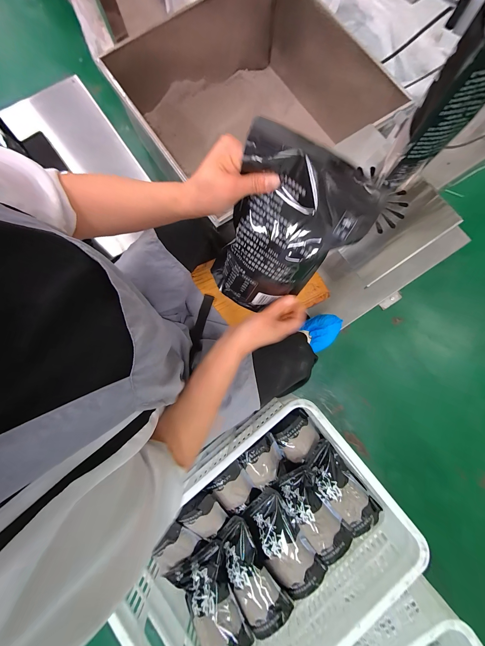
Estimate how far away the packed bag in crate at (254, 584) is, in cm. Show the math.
Endpoints: (220, 528), (279, 629)
Physical size ~ 30.1 cm
Apparent size = sqrt((279 - 220)**2 + (629 - 528)**2) = 117 px
Focal length ~ 230 px
Distance from the camera = focal length * physical size / apparent size = 230 * 30.1 / 117 = 59.2 cm
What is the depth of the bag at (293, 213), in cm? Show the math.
Endpoints: (326, 148), (246, 308)
Physical size ~ 23.7 cm
Apparent size = sqrt((326 - 246)**2 + (308 - 148)**2) = 179 px
Distance from the camera = focal length * physical size / apparent size = 230 * 23.7 / 179 = 30.5 cm
